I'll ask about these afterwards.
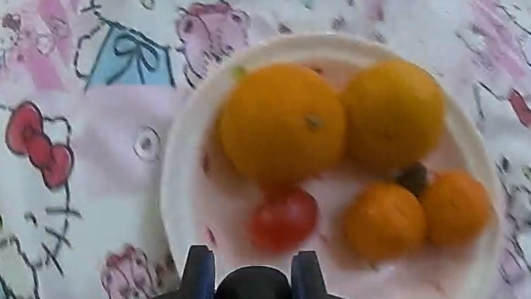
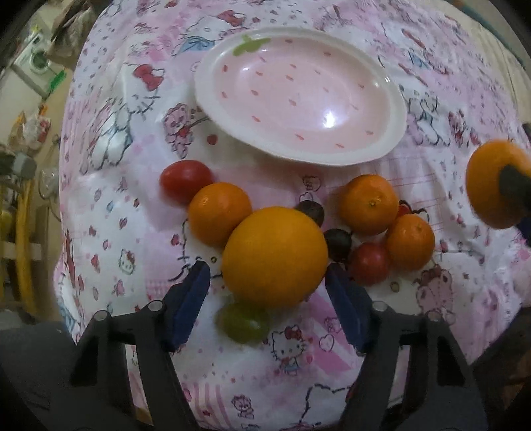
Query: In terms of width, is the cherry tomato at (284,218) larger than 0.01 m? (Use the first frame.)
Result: yes
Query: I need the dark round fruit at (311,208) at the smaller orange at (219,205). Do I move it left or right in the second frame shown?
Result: left
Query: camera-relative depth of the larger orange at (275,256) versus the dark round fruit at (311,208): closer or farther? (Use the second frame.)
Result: closer
